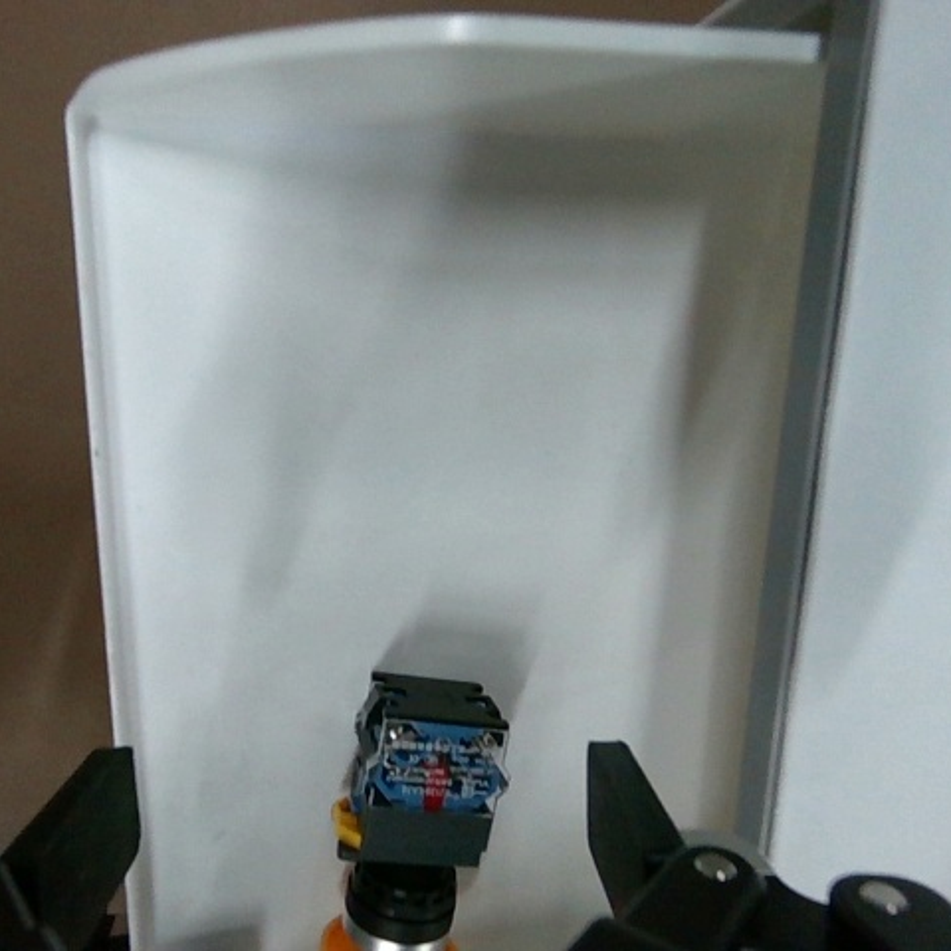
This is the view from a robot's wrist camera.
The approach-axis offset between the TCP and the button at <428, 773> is 64 mm.
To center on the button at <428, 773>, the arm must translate right.
